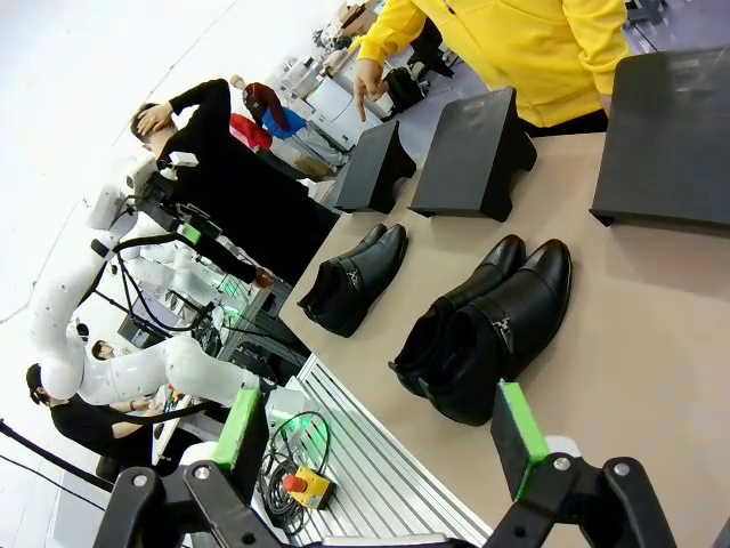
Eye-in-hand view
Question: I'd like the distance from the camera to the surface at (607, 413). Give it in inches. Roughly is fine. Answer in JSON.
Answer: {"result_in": 15}

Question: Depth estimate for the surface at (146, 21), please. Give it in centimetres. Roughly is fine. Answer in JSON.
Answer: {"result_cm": 337}

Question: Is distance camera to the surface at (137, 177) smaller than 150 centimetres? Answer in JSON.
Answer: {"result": true}

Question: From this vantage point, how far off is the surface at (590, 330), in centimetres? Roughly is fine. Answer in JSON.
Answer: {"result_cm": 44}

